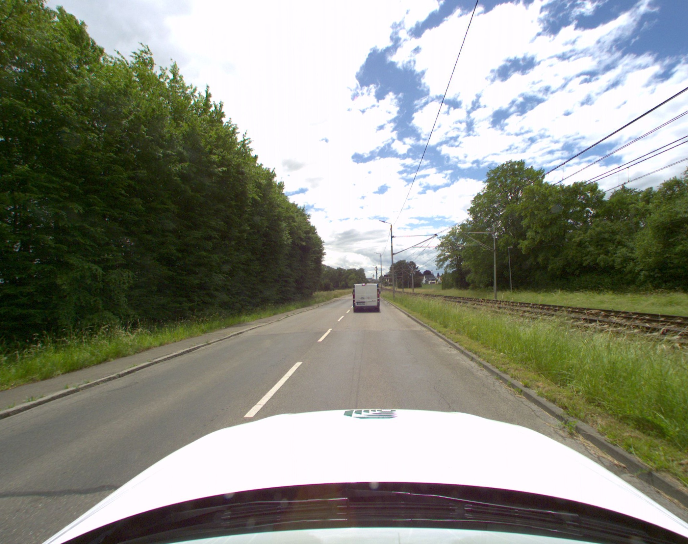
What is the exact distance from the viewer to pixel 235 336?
469 inches

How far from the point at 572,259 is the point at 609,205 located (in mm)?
6197

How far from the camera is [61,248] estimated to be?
10.9 meters

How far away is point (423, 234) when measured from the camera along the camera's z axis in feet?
114

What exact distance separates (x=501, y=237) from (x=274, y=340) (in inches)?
1578

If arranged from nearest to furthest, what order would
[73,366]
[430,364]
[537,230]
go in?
[430,364], [73,366], [537,230]

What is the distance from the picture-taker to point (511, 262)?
145 feet

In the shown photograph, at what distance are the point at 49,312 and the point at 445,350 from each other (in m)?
12.3

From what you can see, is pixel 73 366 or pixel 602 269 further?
pixel 602 269

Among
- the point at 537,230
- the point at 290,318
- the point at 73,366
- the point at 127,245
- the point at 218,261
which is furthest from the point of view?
the point at 537,230

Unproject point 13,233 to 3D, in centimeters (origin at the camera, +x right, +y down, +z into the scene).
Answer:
(-863, -97, 911)

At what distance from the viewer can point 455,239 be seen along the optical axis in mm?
75649

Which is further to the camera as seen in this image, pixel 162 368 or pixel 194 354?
pixel 194 354

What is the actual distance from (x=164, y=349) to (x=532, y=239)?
120 feet

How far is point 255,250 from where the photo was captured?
2636cm

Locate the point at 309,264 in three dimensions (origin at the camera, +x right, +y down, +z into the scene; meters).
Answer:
(-4.47, -0.87, 43.15)

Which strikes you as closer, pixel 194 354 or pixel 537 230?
pixel 194 354

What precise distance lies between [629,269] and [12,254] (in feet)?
115

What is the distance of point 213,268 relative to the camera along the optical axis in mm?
19618

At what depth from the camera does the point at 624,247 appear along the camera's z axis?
1002 inches

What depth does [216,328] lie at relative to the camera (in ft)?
49.6

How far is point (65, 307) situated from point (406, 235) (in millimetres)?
29553

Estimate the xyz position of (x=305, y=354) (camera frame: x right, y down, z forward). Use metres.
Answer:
(-0.86, 1.91, 7.44)
